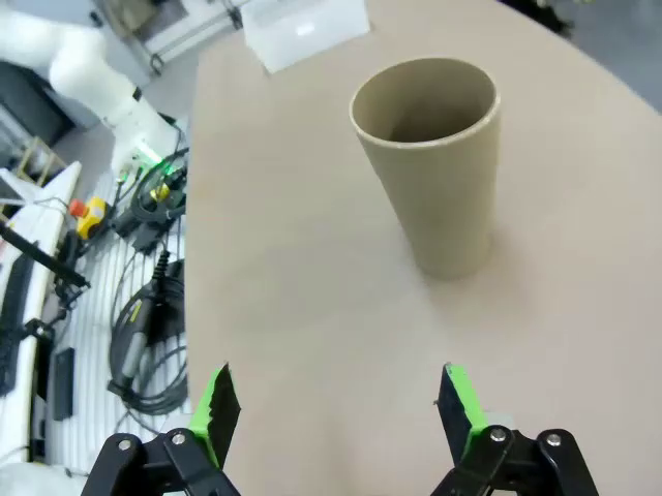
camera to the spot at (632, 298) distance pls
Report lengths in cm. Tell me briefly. Roughly 23.0 centimeters from the viewpoint.
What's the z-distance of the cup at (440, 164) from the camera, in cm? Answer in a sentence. It's about 17.8 centimeters away.
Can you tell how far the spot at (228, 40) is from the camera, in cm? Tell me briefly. Maybe 77.9 centimeters.
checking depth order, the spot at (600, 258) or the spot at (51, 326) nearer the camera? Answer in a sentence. I'd say the spot at (600, 258).
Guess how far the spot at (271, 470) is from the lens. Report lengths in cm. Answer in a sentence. The camera is 26.4 centimeters from the spot at (271, 470).
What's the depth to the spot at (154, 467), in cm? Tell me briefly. Estimated at 8.3 centimeters.
